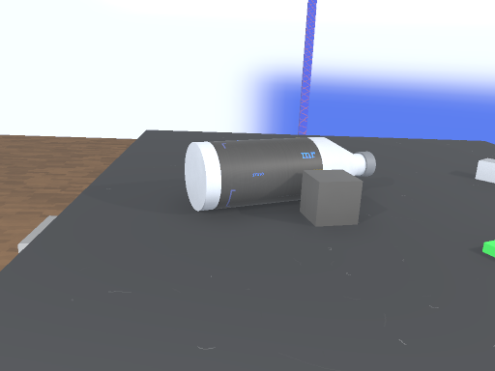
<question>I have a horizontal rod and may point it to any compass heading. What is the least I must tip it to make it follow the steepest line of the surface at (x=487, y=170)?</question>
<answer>90°</answer>
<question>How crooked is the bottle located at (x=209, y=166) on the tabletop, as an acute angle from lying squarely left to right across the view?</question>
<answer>25°</answer>
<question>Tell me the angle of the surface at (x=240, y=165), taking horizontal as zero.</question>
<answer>61°</answer>
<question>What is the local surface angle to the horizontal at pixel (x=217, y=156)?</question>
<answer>41°</answer>
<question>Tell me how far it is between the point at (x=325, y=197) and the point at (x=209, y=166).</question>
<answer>11.3 cm</answer>
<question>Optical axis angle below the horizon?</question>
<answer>16°</answer>
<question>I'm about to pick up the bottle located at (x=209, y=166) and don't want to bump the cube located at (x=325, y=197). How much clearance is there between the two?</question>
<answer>0.5 cm</answer>
